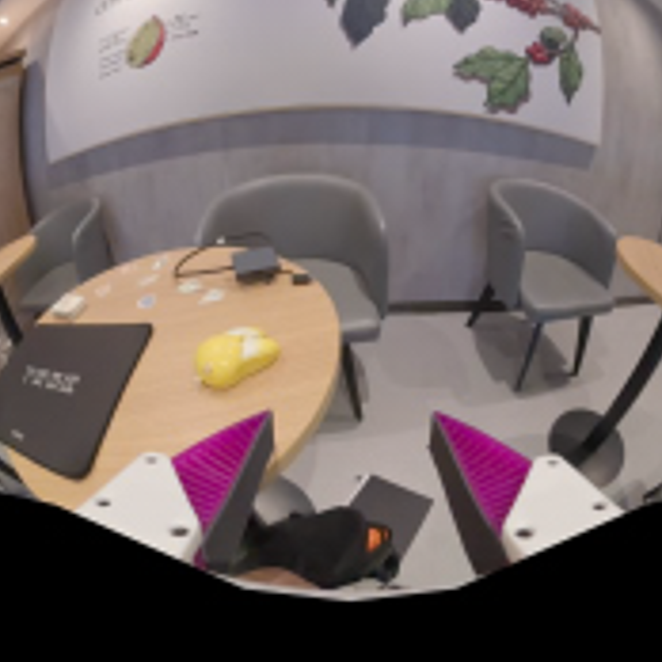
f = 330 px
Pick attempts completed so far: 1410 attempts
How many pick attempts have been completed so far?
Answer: So far, 1410 pick attempts have been completed.
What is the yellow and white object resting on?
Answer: A light wooden tabletop
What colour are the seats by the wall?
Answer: The seats by the wall are grey.
distance from camera to the point at (154, 420) (centimetres)?
Answer: 29.6 cm
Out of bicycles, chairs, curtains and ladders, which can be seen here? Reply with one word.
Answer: Chairs
Where along the depth axis is the round wooden table at pixel (154, 325), counting from the camera (centimetres)?
Answer: 42.2 cm
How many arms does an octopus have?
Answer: An octopus has eight arms.
